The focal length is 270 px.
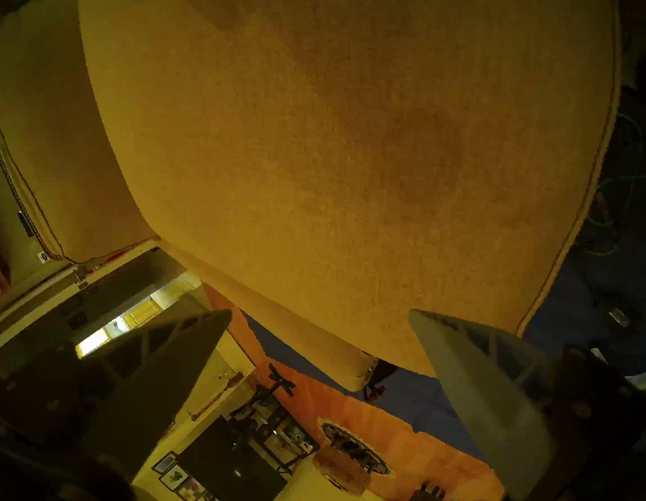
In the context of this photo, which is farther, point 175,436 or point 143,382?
point 175,436

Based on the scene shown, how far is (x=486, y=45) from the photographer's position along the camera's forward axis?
0.10 m

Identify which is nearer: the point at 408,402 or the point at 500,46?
the point at 500,46

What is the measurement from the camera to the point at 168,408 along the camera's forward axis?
0.07m

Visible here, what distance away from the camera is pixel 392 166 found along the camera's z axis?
15.7cm

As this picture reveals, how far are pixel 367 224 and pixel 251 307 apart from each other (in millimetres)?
403

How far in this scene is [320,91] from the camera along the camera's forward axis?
0.15 meters

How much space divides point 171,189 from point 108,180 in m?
0.30

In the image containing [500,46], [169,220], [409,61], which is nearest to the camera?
[500,46]

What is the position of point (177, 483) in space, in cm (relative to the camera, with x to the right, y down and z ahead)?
(-208.0, 336.7, 324.4)

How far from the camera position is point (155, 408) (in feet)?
0.23

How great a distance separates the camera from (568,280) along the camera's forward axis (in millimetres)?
713

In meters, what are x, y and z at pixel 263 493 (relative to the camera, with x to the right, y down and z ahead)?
(-0.812, 3.392, 3.325)

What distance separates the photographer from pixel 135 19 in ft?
0.70

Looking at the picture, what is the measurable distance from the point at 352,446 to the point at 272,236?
322.8 centimetres

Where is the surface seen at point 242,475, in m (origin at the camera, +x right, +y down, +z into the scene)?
(-1.080, 3.056, 3.283)

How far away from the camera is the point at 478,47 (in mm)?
104

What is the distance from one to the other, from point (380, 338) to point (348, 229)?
0.13 meters

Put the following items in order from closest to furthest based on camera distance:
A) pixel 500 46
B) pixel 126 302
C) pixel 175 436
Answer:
pixel 500 46
pixel 175 436
pixel 126 302

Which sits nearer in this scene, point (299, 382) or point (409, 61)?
point (409, 61)

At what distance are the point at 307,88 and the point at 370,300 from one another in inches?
6.75

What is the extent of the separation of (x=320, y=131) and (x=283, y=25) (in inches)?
2.61

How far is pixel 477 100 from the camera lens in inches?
4.67
